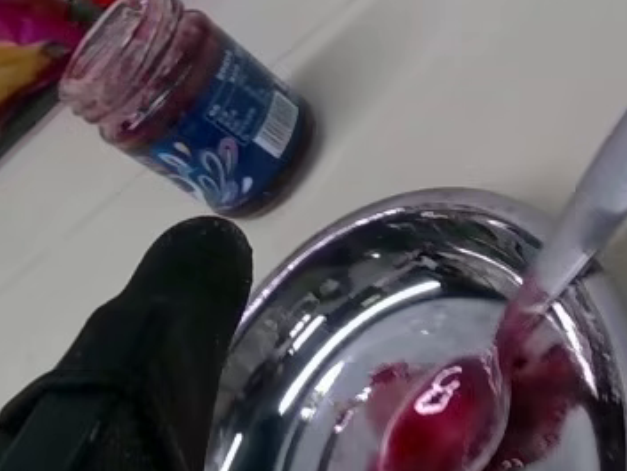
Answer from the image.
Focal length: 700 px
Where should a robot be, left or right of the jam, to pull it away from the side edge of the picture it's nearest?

Right.

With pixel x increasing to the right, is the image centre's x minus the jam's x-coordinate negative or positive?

Positive.

